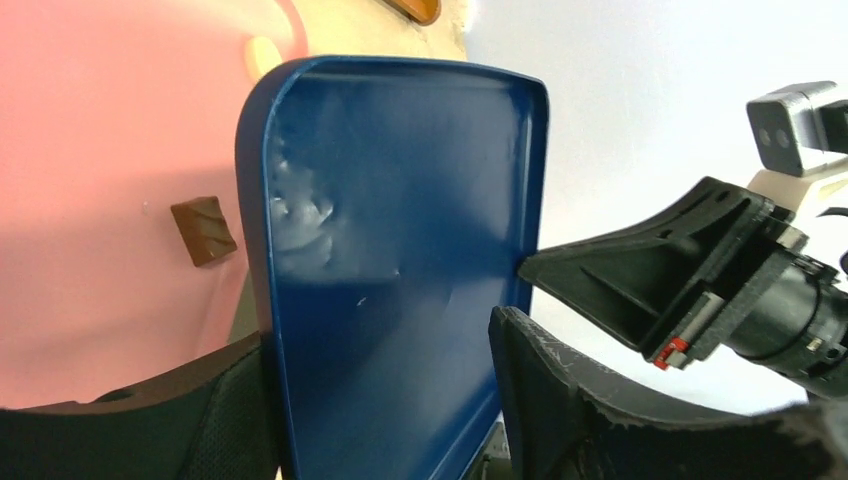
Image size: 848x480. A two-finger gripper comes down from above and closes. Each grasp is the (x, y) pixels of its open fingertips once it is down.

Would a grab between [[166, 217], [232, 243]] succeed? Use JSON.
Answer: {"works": false, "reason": "slips"}

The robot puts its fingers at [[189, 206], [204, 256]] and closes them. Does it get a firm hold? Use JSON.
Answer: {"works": false, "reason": "too_narrow"}

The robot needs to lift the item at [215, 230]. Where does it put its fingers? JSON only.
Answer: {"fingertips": [[168, 243], [230, 221]]}

